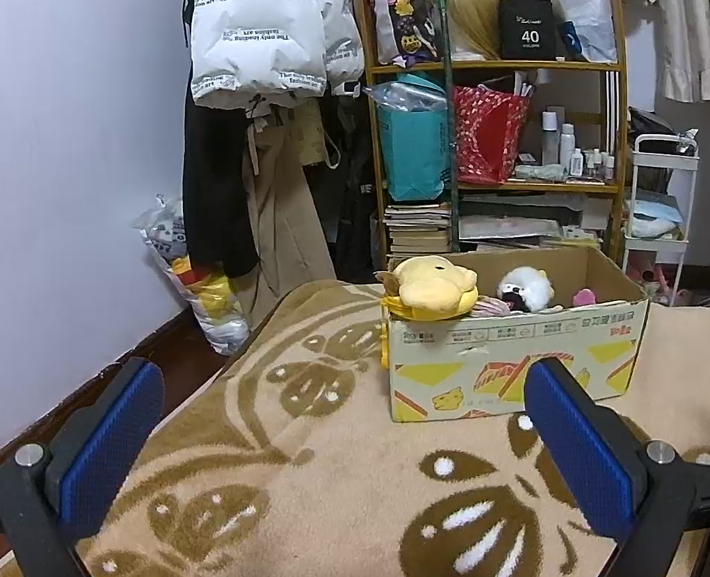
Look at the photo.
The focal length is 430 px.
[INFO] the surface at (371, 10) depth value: 0.936 m
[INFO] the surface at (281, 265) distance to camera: 1.225 m
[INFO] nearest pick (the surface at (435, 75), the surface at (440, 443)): The surface at (440, 443)
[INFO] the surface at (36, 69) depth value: 0.720 m
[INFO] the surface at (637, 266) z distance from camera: 1.161 m
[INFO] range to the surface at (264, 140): 1.030 m
